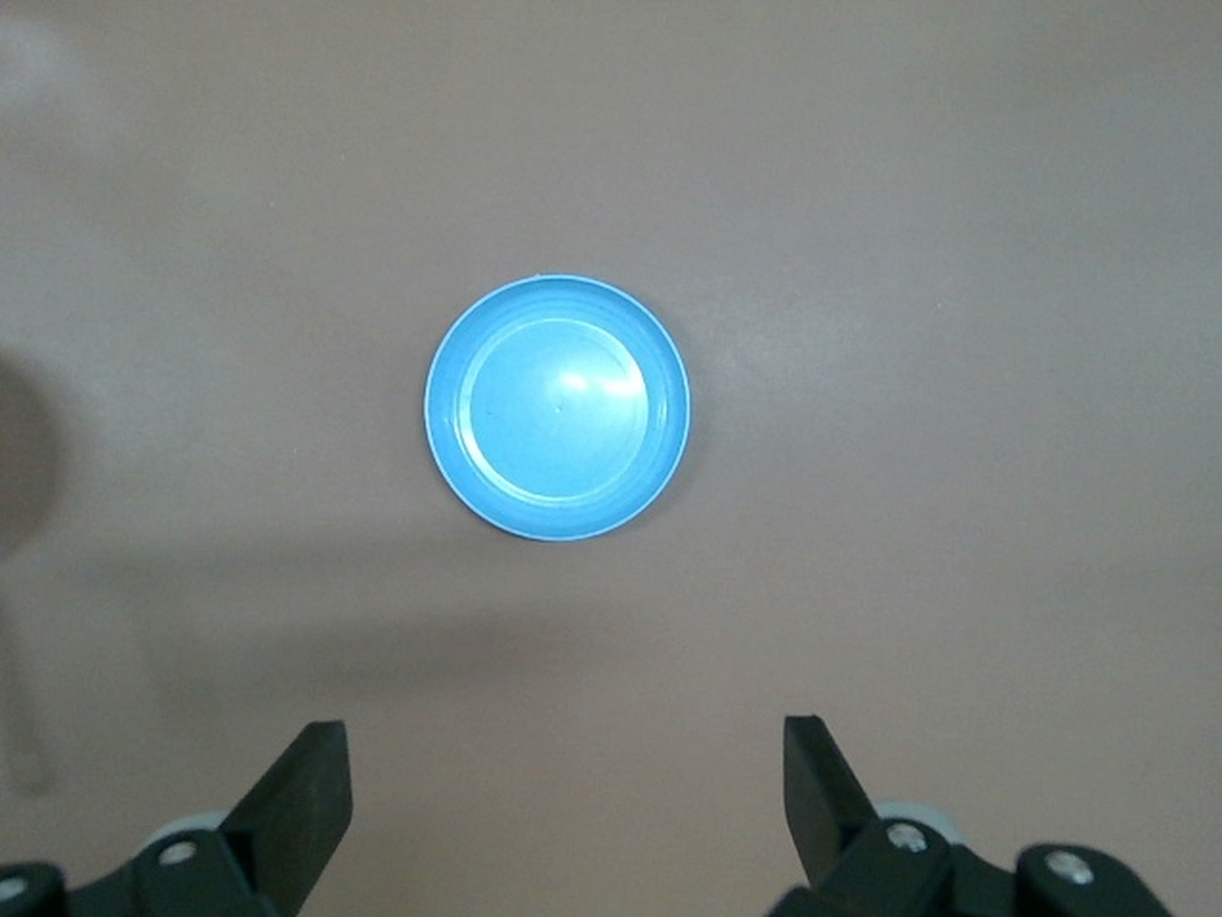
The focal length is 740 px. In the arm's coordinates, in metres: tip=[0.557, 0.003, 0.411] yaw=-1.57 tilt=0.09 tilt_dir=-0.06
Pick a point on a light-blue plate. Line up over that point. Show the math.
Light-blue plate: pixel (558, 402)
Spot straight below the gripper: (594, 523)
Offset right in the picture ≈ -0.027 m
Offset up in the picture ≈ 0.093 m
Picture right, in the arm's axes = (cos(yaw), sin(yaw)) = (cos(-1.57), sin(-1.57)) = (0.001, -1.000)
Picture up, in the arm's axes = (-sin(yaw), cos(yaw)) = (1.000, 0.001)
Move = offset right × picture right + offset up × picture up = -0.027 × (0.001, -1.000) + 0.093 × (1.000, 0.001) = (0.093, 0.027) m
Goal = tip + move = (0.557, 0.003) + (0.093, 0.027) = (0.650, 0.030) m
Length of the move = √(0.093² + 0.027²) = 0.097 m
Lined up before the move (within 0.02 m)? 0.097 ≥ 0.02, so no
